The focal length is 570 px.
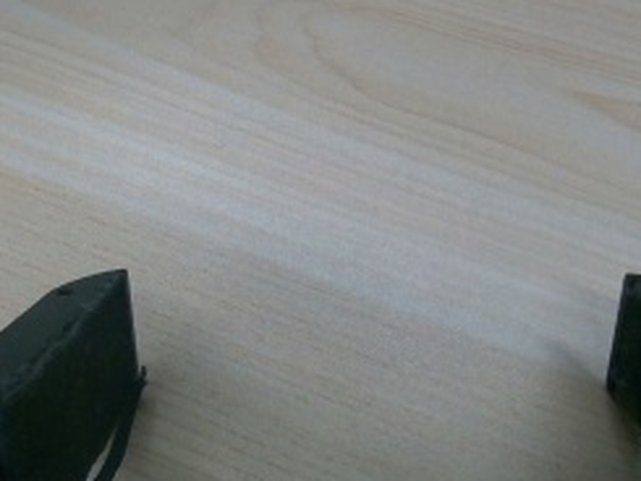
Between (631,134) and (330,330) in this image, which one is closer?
(330,330)

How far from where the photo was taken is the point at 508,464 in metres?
0.095

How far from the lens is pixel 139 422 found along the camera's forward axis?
0.098m

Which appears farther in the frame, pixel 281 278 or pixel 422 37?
pixel 422 37

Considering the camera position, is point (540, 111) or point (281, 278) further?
point (540, 111)

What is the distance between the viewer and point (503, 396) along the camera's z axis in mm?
101

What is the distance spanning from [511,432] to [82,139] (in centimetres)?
10.9

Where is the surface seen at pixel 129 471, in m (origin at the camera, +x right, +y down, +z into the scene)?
(-0.032, 0.039, 0.094)

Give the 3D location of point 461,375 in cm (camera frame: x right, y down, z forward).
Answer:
(2.6, 2.5, 10.3)

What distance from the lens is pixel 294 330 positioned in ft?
0.351

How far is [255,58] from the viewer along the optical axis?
14.4 cm

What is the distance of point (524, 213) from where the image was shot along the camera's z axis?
0.121 metres

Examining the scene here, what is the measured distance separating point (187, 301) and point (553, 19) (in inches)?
4.75

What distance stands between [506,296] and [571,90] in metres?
0.061

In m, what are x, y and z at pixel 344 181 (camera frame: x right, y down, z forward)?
(0.005, -0.013, 0.125)

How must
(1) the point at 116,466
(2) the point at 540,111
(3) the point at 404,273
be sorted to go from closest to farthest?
(1) the point at 116,466, (3) the point at 404,273, (2) the point at 540,111

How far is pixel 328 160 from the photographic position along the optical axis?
0.420 ft

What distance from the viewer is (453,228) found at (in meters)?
0.119

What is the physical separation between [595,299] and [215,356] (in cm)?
7.4

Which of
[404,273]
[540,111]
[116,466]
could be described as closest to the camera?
[116,466]

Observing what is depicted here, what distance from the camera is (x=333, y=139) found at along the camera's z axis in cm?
13.1

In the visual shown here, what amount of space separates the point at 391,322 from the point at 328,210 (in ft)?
0.093

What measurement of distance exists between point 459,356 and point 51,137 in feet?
0.335
